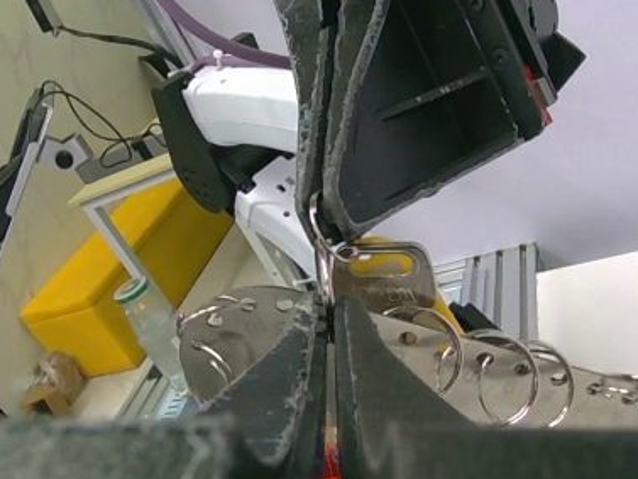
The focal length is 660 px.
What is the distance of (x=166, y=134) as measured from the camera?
536 millimetres

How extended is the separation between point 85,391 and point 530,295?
7.914 feet

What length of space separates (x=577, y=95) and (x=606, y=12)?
0.091 meters

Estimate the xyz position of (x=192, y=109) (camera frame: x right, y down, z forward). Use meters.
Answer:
(-0.095, -0.098, 0.498)

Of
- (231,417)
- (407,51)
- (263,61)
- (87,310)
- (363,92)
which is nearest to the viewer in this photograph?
(231,417)

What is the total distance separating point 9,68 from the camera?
276.1 cm

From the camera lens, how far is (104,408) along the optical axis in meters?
2.564

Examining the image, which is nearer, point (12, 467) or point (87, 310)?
point (12, 467)

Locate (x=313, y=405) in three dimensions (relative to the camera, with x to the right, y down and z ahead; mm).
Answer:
(-1, 22, 86)

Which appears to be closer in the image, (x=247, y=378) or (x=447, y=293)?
(x=247, y=378)

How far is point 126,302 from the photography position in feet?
2.677

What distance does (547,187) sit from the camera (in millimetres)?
767

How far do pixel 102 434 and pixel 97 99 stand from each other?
3423mm

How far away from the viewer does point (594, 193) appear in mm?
756

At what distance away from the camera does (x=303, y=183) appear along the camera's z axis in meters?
0.156

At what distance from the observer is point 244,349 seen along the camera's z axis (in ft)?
0.522

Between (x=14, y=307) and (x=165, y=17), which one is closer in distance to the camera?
(x=165, y=17)

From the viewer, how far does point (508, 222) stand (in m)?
0.809

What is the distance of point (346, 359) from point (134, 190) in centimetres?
217.7

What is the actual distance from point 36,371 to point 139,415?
2.031 m

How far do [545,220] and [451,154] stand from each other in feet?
2.123

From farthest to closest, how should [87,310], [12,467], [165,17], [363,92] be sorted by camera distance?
[87,310] > [165,17] > [363,92] > [12,467]

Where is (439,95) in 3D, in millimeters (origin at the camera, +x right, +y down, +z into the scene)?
(36, -43, 195)
